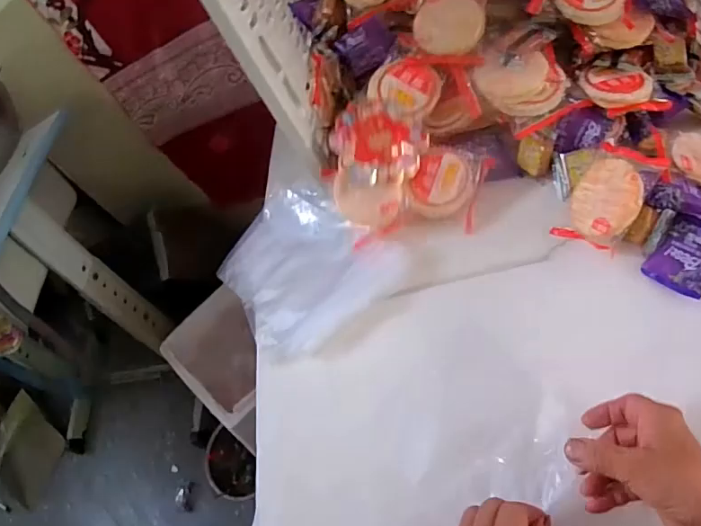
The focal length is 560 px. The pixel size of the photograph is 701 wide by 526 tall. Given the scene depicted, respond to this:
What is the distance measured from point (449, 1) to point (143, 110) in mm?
668

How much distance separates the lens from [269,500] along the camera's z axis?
1.611 feet

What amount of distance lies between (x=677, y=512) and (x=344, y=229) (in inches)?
17.43

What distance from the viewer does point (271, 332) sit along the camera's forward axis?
58.4cm

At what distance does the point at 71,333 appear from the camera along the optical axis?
1466 millimetres

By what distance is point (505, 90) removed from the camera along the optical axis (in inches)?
21.04

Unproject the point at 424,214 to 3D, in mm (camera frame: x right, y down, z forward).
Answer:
(76, -51, 573)

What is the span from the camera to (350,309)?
54.7 cm

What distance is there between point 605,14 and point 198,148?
829mm

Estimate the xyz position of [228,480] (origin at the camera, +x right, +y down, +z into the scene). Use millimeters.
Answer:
(-241, 387, 957)

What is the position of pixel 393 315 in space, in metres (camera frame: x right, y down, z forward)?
(0.041, 0.050, 0.530)

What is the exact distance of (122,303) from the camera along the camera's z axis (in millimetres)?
955

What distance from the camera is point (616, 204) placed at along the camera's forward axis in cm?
45.1

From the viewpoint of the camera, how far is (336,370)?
52.0 cm

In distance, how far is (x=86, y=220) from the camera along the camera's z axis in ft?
3.052
